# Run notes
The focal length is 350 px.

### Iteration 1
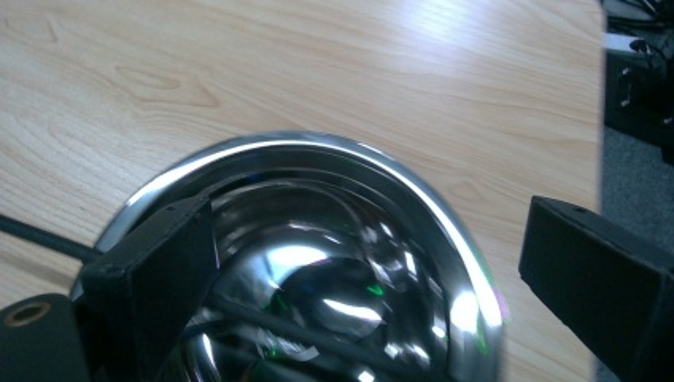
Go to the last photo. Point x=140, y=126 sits 18.0cm from the camera.
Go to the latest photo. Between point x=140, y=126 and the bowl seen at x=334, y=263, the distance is 12.5cm.

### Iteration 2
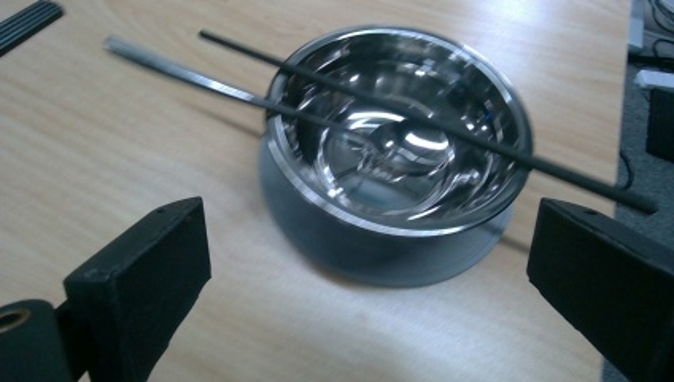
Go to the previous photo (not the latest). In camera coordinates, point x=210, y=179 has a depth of 12.8cm.
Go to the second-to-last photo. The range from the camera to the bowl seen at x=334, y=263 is 14.9cm.
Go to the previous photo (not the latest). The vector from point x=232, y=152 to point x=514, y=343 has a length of 15.5cm.
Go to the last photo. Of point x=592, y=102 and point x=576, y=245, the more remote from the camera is point x=592, y=102.
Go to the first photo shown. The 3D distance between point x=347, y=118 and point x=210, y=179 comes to 9.7cm.
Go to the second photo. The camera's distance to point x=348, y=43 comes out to 20.4cm.
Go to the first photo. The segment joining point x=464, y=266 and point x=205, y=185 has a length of 9.9cm.
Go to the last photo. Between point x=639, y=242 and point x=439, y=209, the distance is 12.2cm.
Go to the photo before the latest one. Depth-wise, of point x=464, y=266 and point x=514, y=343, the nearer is point x=464, y=266.
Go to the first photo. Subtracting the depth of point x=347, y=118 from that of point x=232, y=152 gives -7.3cm.
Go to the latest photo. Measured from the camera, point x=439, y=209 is 19.0cm away.
